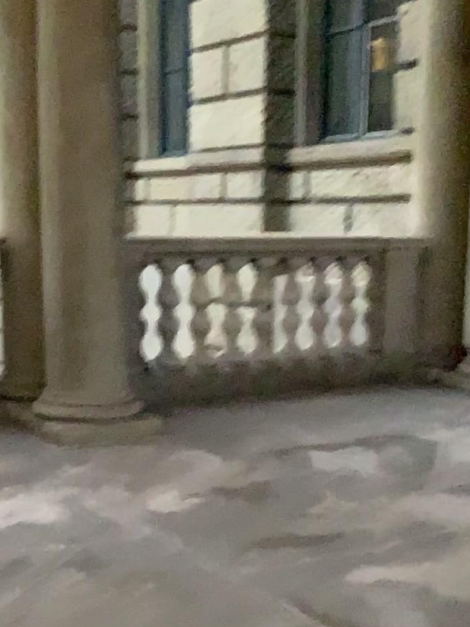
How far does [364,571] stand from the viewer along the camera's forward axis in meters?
3.34

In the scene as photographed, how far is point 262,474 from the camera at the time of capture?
451 centimetres

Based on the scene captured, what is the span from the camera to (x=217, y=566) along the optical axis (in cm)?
338

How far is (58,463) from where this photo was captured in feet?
15.5

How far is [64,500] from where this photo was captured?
162 inches

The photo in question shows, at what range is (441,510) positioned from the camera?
4.00m
